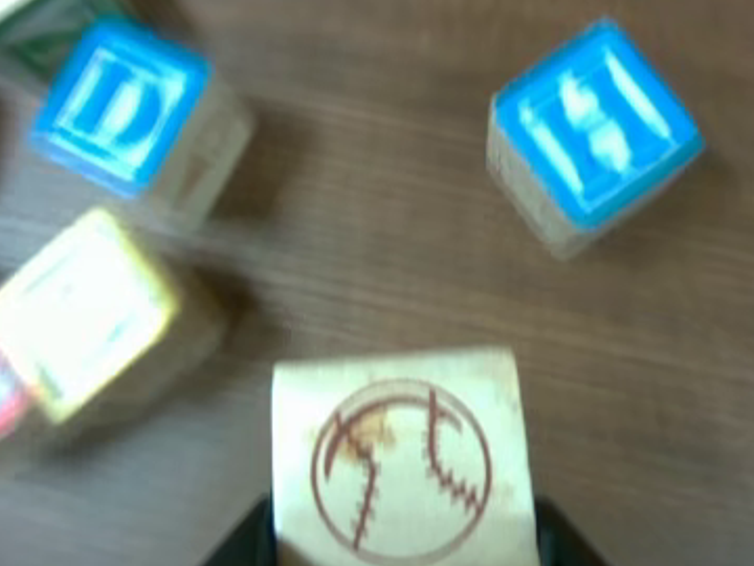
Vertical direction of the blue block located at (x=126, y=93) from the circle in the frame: up
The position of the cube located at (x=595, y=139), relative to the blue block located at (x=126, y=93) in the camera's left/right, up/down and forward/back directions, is 9.5 centimeters right, 1.1 centimeters down and 0.8 centimeters back.
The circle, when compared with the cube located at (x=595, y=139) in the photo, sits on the left.
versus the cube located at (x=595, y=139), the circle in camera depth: closer
